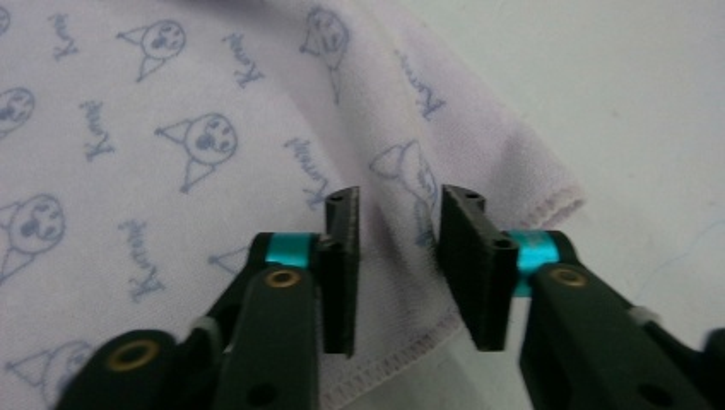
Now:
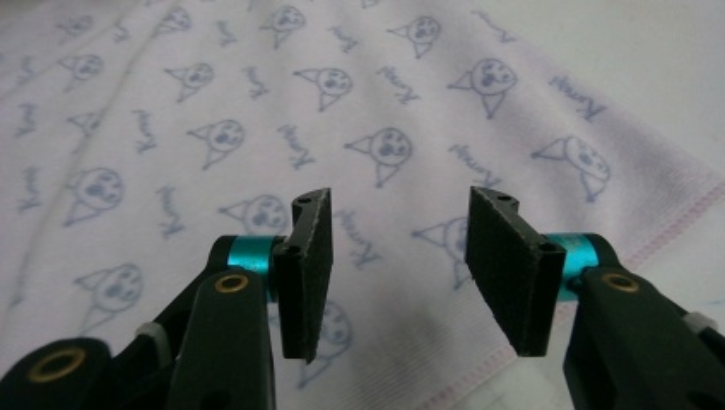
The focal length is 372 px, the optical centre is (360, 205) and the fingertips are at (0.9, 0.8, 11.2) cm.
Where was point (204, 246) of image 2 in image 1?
out of view
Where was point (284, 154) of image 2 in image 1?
[79, 139]
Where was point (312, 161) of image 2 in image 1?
[111, 150]
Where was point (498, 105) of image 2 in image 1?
[345, 85]
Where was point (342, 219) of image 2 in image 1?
[130, 232]
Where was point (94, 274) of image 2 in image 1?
out of view
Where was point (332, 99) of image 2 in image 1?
[155, 65]
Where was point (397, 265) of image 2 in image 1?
[181, 299]
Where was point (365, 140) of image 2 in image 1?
[182, 125]
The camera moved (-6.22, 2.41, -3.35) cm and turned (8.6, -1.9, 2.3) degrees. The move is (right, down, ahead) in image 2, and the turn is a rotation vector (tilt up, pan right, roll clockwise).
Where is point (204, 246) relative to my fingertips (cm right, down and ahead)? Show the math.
Same point in image 1: out of view, so can't triangulate
Depth ≈ 15.0 cm
Right of the camera = (x - centre x) · depth / focal length = (204 - 360) · 15.0 / 372 = -6.3 cm
Down from the camera = (y - centre y) · depth / focal length = (246 - 205) · 15.0 / 372 = 1.7 cm
Offset = (right, down, depth) - fingertips = (-6.3, 1.7, 15.0) - (0.9, 0.8, 11.2) = (-7.2, 0.9, 3.8) cm
Between the fingers? no
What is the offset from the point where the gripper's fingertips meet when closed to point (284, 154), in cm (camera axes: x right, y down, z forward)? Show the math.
Same point in image 1: (79, 139)
Lens distortion: small
Corrected for the turn = (79, 139) rotated by (-8.6, 1.9, -2.3) degrees = (100, 207)
Shift in x = 100 - 284 = -184 px
Pixels from centre = 100 - 360 = -260 px
Depth = (focal length · move right - pixels from centre · move ahead) / shift = (372 · (-6.22) - (-260) · (-3.35)) / (-184) = (-2313.84 - 871) / (-184) = -3184.84 / (-184) = 17.3 cm
Right of the camera = (x - centre x) · depth / focal length = (284 - 360) · 17.3 / 372 = -3.5 cm
Down from the camera = (y - centre y) · depth / focal length = (154 - 205) · 17.3 / 372 = -2.4 cm
Offset = (right, down, depth) - fingertips = (-3.5, -2.4, 17.3) - (0.9, 0.8, 11.2) = (-4.4, -3.2, 6.1) cm
Between the fingers? no
